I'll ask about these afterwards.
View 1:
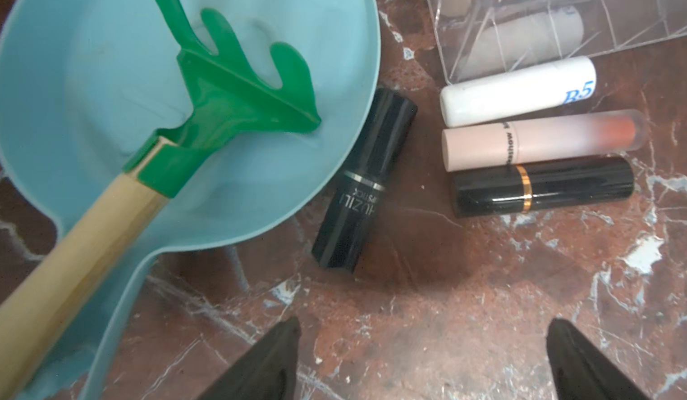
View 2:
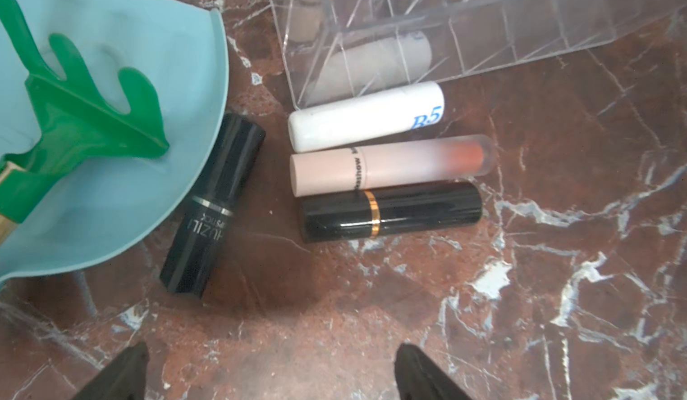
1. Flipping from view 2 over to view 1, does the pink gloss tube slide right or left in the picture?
right
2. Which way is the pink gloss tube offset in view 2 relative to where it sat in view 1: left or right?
left
